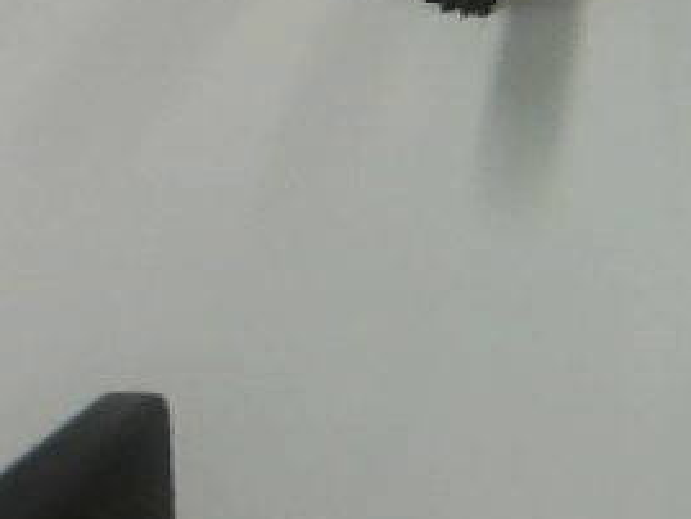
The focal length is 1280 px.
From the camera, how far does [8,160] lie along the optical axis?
20.43 inches

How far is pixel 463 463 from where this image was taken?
412 mm

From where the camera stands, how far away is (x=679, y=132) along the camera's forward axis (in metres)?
0.494

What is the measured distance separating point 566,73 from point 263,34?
0.132 metres

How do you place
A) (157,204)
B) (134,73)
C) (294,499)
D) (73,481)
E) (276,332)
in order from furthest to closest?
(134,73), (157,204), (276,332), (294,499), (73,481)

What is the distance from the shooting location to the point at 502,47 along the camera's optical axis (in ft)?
1.762

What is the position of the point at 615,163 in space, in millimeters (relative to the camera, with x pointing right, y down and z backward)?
(104, -37, -488)

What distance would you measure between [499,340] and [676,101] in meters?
0.138

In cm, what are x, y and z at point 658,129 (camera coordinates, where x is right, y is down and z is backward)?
(12.3, -5.1, -49.6)

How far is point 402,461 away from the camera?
415mm

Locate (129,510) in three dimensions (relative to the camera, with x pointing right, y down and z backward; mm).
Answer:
(-17, 20, -111)

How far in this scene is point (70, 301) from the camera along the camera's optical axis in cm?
47.0

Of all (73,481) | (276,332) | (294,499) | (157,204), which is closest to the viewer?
(73,481)

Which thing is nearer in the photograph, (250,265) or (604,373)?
(604,373)

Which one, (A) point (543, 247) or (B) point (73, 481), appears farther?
(A) point (543, 247)

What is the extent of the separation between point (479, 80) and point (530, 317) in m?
0.123

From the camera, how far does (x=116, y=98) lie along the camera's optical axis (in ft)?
1.760

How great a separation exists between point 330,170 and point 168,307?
82 mm

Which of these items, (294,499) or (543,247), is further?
(543,247)

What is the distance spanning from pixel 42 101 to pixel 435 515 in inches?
9.72

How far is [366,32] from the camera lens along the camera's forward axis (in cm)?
55.1

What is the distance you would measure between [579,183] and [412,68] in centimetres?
9.5

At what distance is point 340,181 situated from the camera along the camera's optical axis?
49.5cm
